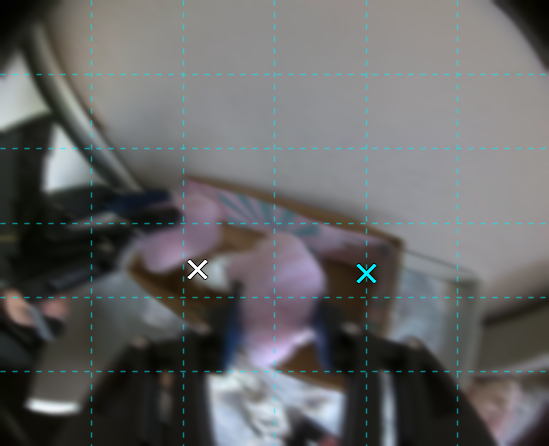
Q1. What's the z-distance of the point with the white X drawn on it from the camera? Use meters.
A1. approx. 0.286m

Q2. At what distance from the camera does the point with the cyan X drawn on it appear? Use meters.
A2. approx. 0.279m

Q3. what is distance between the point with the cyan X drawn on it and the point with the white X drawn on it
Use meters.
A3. approx. 0.241m

